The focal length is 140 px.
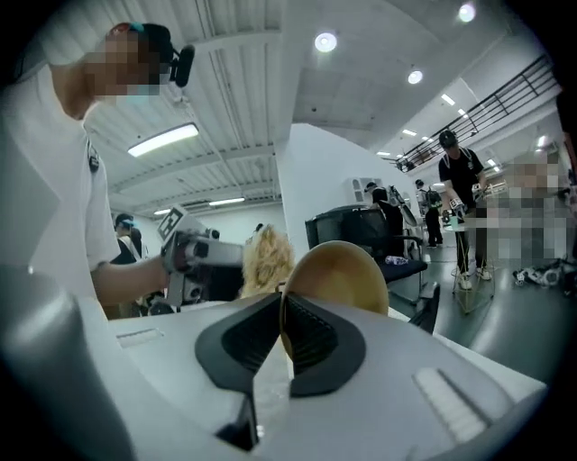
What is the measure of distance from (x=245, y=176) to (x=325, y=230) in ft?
9.338

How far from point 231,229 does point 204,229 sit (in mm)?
5220

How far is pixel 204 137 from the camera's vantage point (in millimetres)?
1849

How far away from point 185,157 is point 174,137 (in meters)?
1.059

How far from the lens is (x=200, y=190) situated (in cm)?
378.4

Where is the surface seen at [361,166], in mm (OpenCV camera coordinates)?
(1817, -1421, 2837)

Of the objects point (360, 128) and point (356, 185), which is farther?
point (360, 128)

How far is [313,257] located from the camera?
0.123 meters

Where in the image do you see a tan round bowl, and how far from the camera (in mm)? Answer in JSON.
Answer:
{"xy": [341, 267], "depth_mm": 133}

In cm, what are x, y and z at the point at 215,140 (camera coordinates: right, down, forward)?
(-120.6, -148.0, 196.6)

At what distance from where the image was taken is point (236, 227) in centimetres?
508.0

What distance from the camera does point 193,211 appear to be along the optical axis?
4.704 meters

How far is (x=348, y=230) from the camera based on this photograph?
131.3 cm

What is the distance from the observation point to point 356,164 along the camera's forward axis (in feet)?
9.276

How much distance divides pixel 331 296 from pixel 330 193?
2752mm

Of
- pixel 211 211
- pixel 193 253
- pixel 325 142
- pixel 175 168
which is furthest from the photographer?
pixel 211 211

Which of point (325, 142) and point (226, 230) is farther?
point (226, 230)

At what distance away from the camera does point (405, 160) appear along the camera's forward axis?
4.377 m
